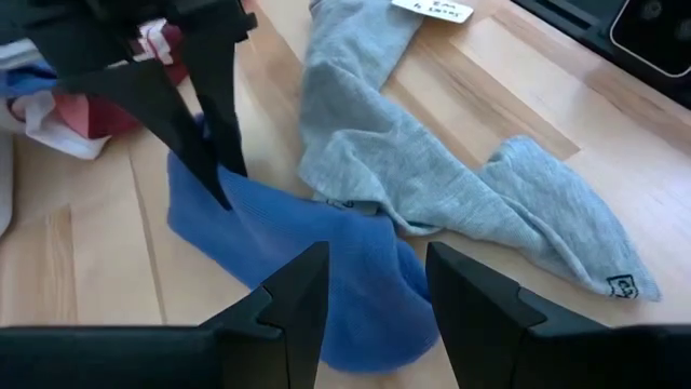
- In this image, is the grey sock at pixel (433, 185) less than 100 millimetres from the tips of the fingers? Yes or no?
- yes
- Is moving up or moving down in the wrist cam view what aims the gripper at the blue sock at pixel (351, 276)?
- Down.
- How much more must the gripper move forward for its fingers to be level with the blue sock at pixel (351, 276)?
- 18 millimetres along the approach axis.
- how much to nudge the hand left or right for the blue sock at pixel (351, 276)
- 9 millimetres left, roughly.
